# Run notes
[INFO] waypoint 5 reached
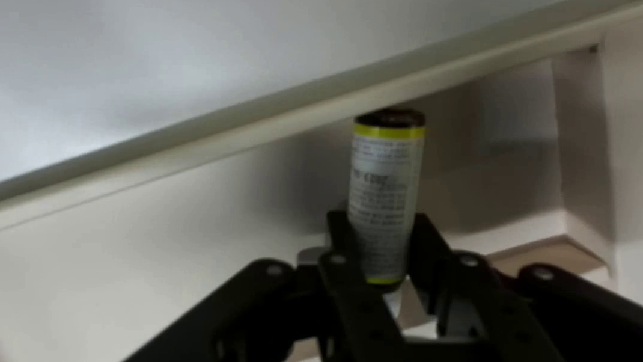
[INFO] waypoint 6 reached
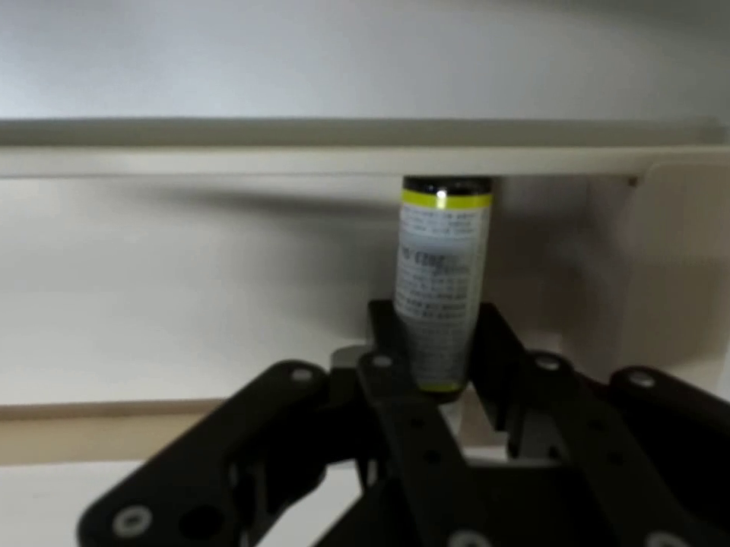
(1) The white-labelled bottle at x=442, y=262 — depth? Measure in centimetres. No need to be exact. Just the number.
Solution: 14
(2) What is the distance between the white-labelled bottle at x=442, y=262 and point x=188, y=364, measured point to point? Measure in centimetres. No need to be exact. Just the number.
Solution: 9
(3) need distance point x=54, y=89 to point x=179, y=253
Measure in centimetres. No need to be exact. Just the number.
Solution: 6
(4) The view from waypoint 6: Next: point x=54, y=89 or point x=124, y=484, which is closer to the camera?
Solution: point x=124, y=484
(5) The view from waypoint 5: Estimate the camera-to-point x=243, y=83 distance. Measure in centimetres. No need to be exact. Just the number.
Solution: 16
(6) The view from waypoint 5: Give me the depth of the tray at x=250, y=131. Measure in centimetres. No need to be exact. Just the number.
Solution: 14
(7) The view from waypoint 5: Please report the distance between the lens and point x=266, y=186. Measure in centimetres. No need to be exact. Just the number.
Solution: 17
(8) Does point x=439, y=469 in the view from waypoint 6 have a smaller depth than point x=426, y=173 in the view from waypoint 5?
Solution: yes
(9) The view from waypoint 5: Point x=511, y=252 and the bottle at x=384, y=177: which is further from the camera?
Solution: point x=511, y=252
